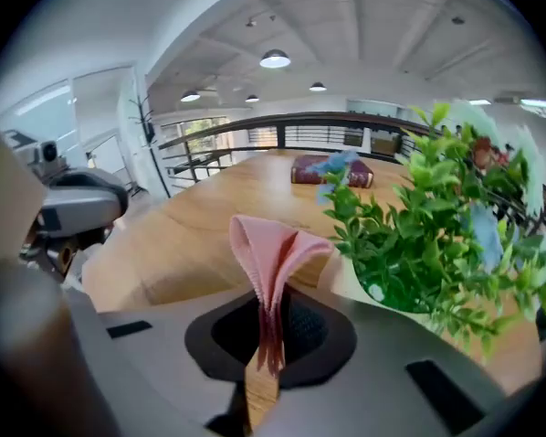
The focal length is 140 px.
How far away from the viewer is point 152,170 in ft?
5.307

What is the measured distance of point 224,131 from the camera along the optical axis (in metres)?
1.030

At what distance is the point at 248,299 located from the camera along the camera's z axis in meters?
0.078

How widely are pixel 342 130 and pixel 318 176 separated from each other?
5.832m

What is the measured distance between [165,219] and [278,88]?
6.285 meters

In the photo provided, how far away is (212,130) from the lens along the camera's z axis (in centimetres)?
106.1

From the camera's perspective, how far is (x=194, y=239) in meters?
0.219

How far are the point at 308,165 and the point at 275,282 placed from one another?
322 millimetres

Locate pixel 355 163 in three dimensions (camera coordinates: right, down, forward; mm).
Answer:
(239, -160, 348)

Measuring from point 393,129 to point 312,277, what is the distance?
2.804 ft

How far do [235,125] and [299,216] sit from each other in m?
1.052

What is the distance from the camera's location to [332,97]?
391.8cm

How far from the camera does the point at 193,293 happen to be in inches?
5.62

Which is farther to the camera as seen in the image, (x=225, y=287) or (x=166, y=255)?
(x=166, y=255)

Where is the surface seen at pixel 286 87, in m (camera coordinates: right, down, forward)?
(0.468, -4.900, 3.979)

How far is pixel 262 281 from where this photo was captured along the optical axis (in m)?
0.091

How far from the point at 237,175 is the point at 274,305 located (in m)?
0.432

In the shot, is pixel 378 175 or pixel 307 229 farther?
pixel 378 175

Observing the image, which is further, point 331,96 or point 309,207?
point 331,96

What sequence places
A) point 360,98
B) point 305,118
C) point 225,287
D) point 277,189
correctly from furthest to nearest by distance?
point 360,98 → point 305,118 → point 277,189 → point 225,287

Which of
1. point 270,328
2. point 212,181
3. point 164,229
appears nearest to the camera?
point 270,328

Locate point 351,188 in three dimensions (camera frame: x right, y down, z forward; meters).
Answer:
(0.197, -0.075, 0.317)

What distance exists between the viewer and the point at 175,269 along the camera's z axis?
17.1 centimetres
